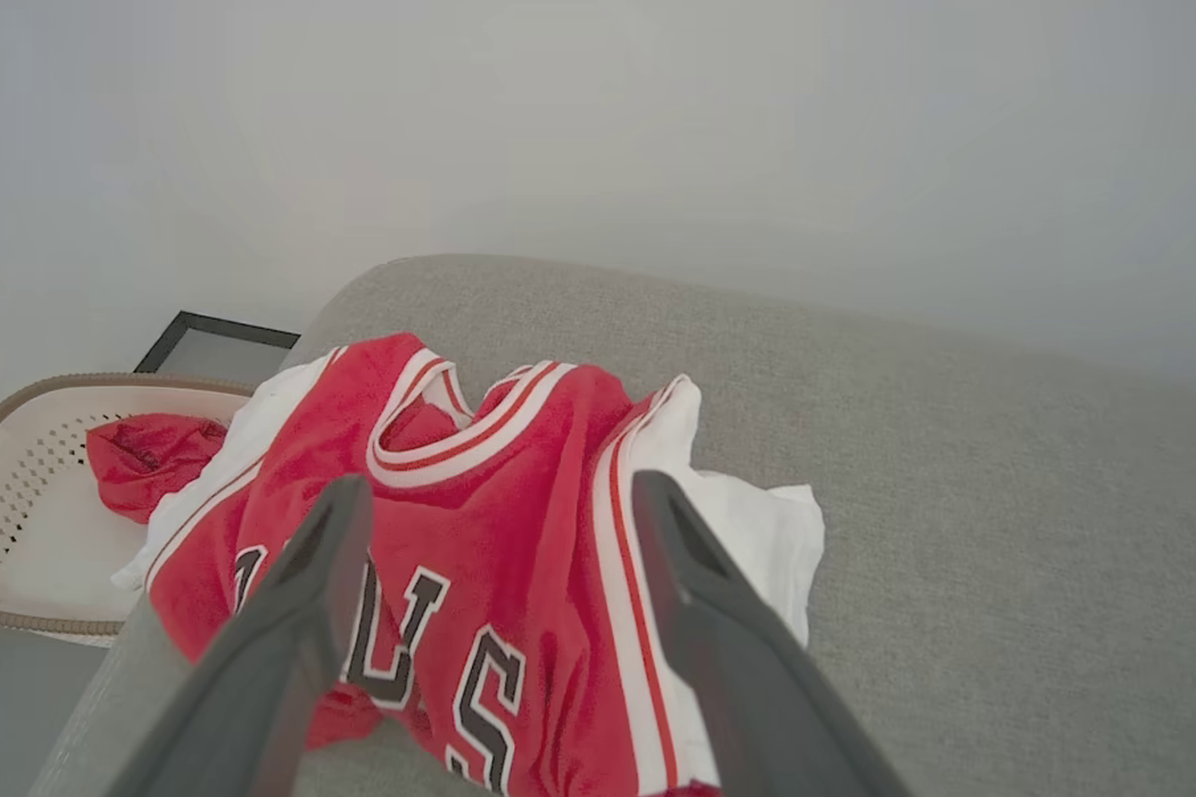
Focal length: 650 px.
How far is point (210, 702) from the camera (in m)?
0.06
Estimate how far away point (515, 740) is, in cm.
19.9
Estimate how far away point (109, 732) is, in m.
0.26
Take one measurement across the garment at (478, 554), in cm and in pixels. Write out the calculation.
Real size: about 14.5 cm
Opposite edges: (413, 736), (549, 362)
Apparent size = sqrt((549 - 413)^2 + (736 - 362)^2) = 398 px
